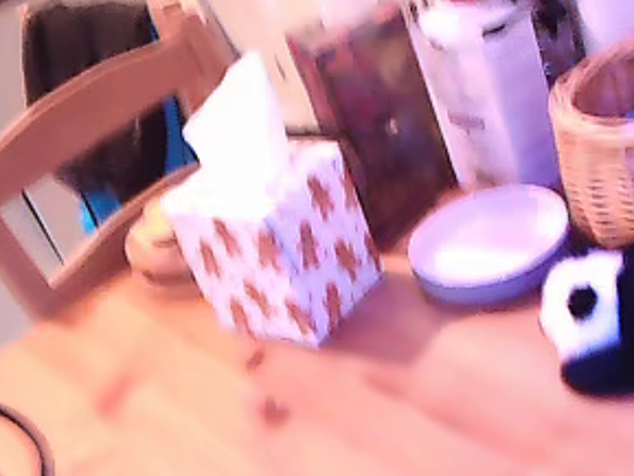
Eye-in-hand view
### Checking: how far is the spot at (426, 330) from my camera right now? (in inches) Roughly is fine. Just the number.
29

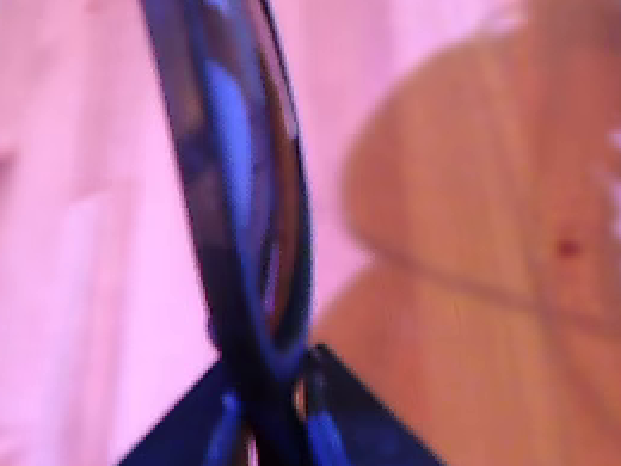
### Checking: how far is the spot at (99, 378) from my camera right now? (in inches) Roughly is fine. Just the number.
18

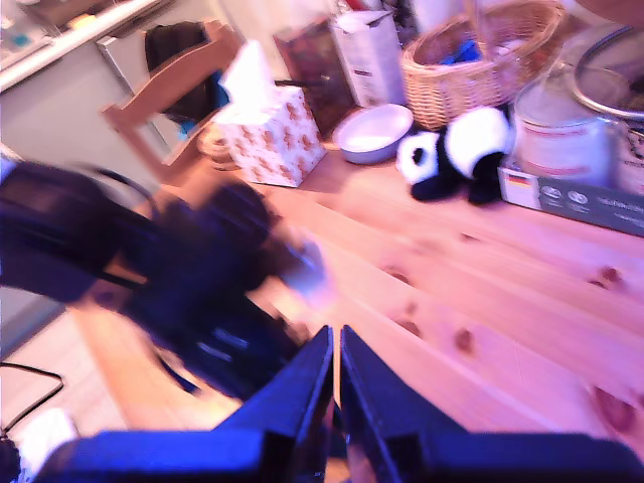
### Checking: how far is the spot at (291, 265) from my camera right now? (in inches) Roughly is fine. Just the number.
11

